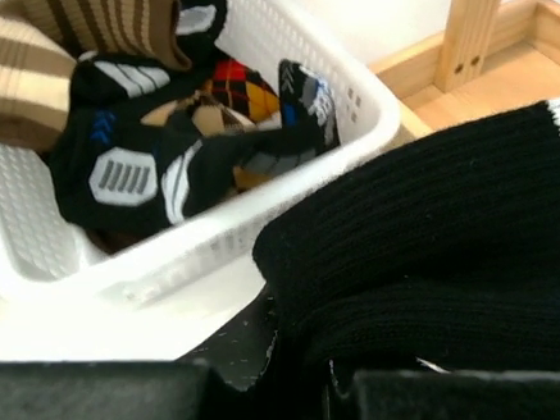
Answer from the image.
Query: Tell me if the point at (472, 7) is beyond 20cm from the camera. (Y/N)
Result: Y
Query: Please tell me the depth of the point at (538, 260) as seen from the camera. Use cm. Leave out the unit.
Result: 8.3
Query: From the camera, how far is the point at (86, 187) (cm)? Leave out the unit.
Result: 37.9
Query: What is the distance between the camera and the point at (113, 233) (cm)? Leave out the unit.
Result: 37.4
